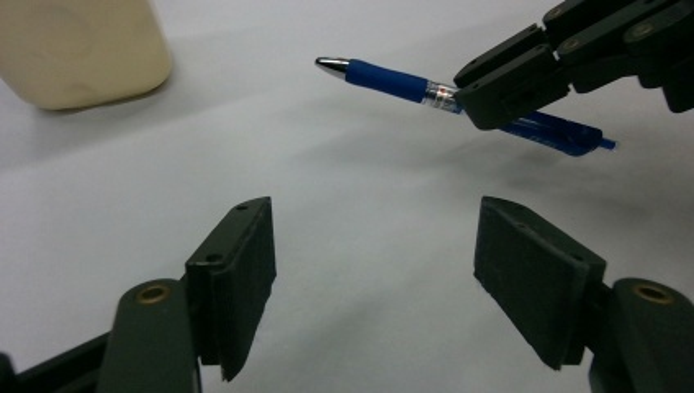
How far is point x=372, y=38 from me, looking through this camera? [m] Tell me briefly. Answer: Somewhere near 0.280m.
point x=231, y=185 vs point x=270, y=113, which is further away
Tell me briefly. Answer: Probably point x=270, y=113.
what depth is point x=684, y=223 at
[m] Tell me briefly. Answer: Maybe 0.173m.
